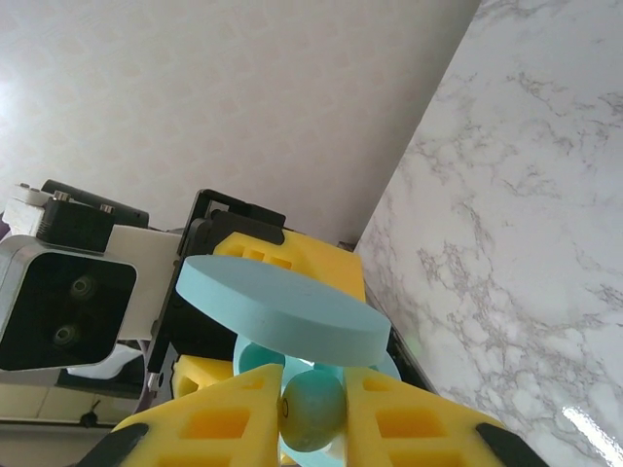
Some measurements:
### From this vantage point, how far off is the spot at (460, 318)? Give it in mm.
467

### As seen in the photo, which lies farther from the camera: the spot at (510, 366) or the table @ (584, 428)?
spot at (510, 366)

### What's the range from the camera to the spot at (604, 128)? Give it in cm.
36.8

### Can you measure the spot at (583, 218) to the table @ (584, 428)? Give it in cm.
18.8

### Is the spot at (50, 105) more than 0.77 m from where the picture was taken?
no

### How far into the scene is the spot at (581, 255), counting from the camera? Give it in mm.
358

